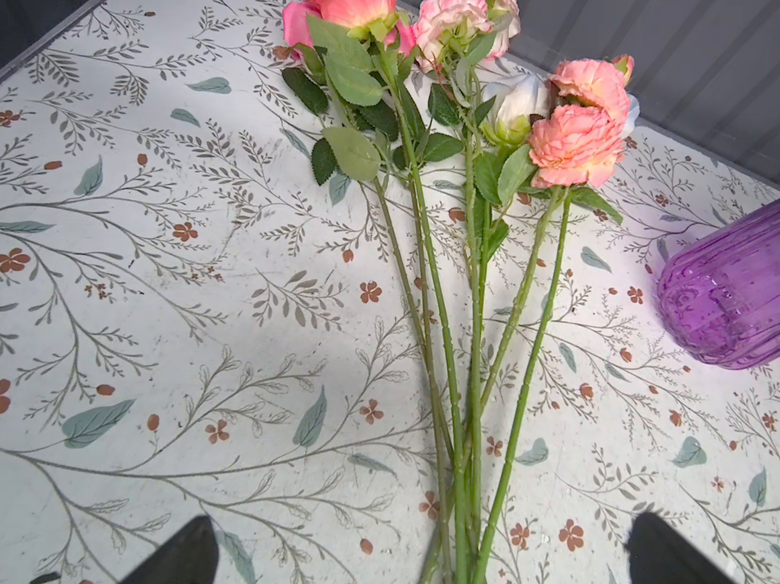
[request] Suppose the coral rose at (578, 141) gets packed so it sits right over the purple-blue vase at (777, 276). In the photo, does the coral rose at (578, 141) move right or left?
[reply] Right.
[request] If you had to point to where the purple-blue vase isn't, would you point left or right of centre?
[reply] Left.
